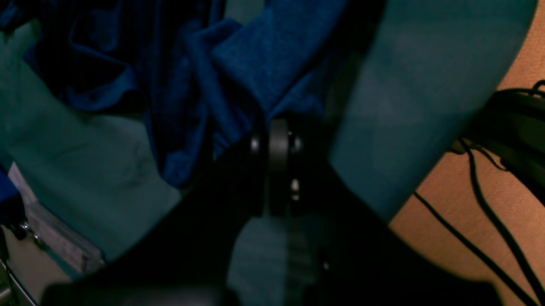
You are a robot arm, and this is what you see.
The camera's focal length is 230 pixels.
Relative to the camera, the spot at 16,77 sits at a depth of 25 cm.
Between the spot at 16,77 and the spot at 359,181, the distance is 38 cm.
The range from the camera to the spot at 115,13 is 16 cm.
